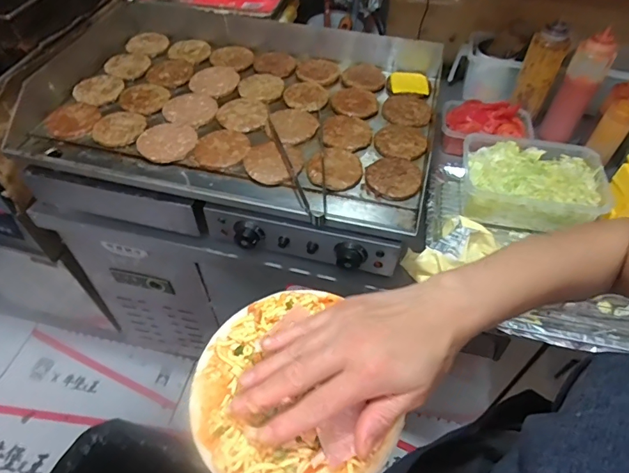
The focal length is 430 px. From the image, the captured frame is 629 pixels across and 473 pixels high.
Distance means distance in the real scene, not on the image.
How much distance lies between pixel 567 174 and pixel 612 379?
663mm

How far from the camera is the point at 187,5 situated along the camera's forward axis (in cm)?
92.4

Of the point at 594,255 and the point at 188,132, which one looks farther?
the point at 188,132

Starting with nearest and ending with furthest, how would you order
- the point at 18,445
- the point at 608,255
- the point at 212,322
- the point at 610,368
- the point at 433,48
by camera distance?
the point at 610,368
the point at 608,255
the point at 433,48
the point at 212,322
the point at 18,445

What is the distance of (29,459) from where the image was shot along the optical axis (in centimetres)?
120.4

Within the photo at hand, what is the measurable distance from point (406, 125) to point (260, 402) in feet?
2.086

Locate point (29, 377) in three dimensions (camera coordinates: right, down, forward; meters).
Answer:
(-0.866, 0.429, 1.331)

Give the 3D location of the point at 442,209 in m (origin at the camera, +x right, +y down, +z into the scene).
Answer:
(0.260, -0.054, 0.871)

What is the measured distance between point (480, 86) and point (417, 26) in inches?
9.12

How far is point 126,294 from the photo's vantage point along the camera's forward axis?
108.4 cm

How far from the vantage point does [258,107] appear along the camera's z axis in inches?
32.33

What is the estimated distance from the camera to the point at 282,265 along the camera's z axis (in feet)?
2.589

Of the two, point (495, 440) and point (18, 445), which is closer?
point (495, 440)

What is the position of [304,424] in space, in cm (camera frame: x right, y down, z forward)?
(-0.6, 12.1, 28.2)

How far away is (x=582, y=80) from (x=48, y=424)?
5.287 ft

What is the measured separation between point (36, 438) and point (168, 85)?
107.1cm

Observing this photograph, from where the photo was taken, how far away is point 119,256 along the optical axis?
3.128 ft

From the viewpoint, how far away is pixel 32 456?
1.210 metres

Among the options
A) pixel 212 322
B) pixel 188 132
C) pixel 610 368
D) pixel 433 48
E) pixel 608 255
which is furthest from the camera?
pixel 212 322

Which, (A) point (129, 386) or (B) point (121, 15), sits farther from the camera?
(A) point (129, 386)

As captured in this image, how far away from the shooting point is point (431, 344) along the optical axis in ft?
0.973

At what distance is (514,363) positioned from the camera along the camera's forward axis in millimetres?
1008

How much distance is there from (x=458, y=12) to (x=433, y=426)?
1135 millimetres
